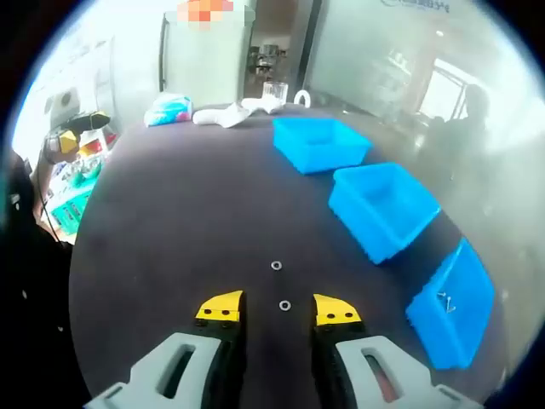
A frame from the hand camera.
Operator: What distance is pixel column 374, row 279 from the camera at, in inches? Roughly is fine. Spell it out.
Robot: seven inches
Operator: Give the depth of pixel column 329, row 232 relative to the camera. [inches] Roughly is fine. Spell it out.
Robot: eight inches
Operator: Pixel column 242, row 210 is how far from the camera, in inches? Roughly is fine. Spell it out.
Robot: eight inches
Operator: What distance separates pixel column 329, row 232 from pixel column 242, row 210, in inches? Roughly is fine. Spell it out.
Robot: four inches
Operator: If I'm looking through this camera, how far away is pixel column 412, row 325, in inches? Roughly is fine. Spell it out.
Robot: five inches
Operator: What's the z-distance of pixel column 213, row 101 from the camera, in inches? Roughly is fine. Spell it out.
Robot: fifty-two inches
